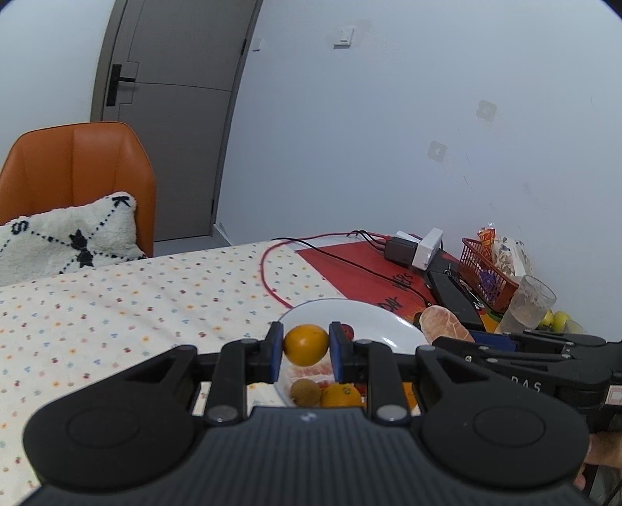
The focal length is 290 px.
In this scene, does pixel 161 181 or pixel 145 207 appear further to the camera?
pixel 161 181

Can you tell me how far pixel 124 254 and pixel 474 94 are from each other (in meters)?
1.030

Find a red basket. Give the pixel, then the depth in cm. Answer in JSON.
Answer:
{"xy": [486, 273], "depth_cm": 55.8}

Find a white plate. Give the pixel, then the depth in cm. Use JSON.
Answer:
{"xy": [373, 317], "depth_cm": 35.7}

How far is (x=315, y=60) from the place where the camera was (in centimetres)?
104.8

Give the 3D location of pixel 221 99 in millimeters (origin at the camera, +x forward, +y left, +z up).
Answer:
(1532, 532, 988)

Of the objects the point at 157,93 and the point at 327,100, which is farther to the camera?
the point at 157,93

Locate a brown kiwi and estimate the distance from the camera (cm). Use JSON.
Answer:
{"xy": [306, 391], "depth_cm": 23.7}

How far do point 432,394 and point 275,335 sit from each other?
72mm

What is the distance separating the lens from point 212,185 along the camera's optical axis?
71.65 inches

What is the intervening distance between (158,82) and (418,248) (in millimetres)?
1577

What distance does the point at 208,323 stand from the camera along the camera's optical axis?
12.65 inches

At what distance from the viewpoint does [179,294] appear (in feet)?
1.154

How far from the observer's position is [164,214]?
5.554 ft

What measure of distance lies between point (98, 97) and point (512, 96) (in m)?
1.781

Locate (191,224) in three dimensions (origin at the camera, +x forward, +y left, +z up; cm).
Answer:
(186.5, 80.0, 24.3)

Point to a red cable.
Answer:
(262,272)

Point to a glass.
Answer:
(529,304)

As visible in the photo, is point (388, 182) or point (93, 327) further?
point (388, 182)

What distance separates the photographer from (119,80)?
3.516ft

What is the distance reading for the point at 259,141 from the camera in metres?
1.434

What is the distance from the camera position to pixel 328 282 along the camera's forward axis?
46.2 cm

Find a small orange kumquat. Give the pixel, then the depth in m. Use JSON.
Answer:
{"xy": [306, 345], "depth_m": 0.133}
